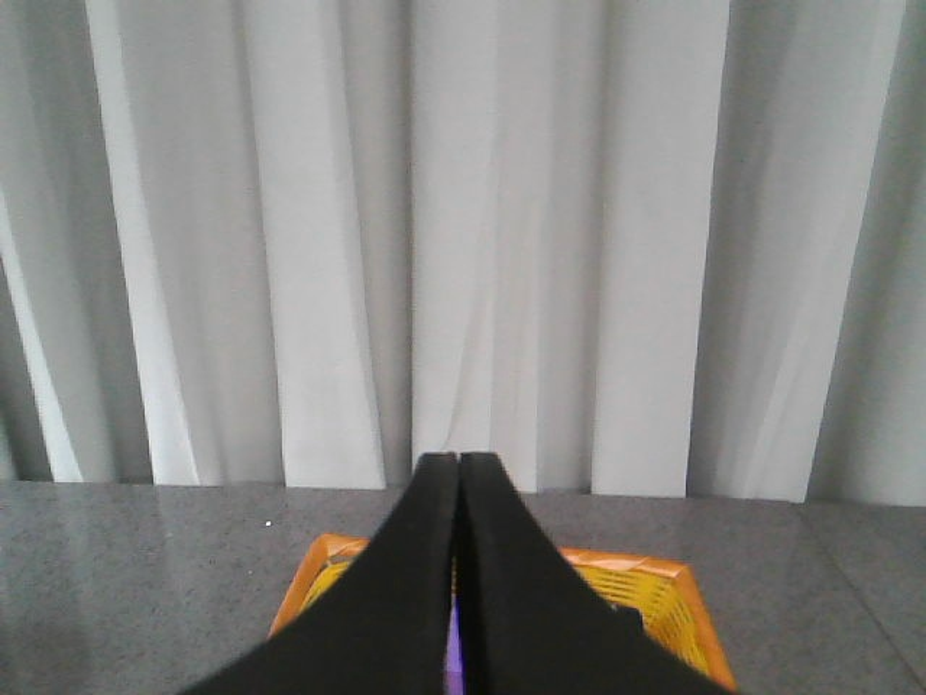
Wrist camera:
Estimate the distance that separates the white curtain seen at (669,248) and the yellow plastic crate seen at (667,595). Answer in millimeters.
It's about 288 millimetres.
